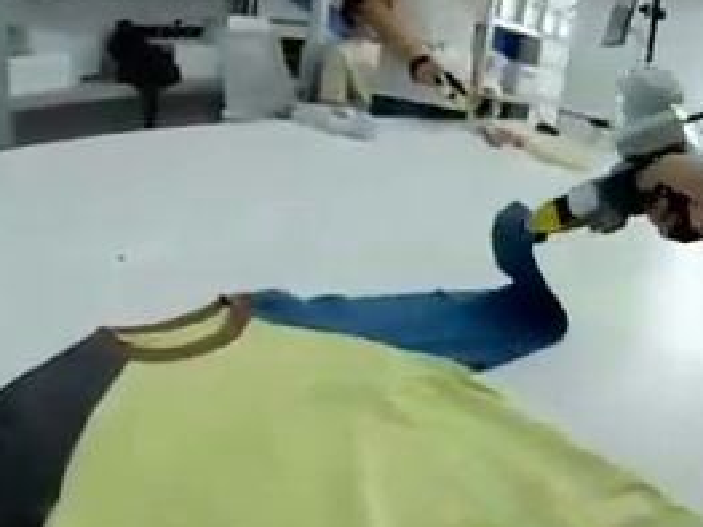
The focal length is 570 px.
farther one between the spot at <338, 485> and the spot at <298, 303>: the spot at <298, 303>
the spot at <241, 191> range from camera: 0.823 m
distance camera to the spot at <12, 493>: 0.264 m
